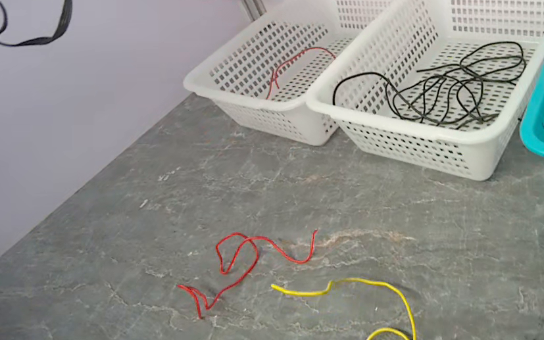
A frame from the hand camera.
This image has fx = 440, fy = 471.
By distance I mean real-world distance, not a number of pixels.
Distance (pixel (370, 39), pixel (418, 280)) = 32.3 cm
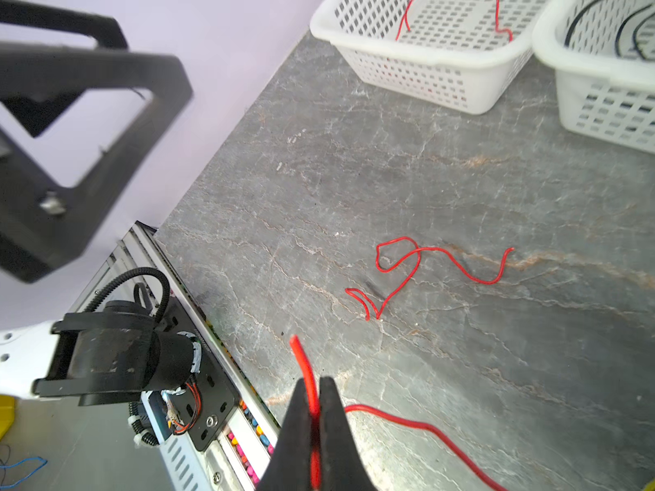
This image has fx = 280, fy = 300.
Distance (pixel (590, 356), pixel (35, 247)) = 33.6 cm
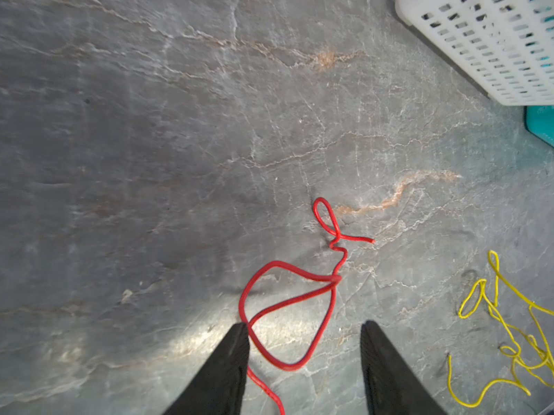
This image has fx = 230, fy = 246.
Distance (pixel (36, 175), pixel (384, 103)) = 20.9 cm
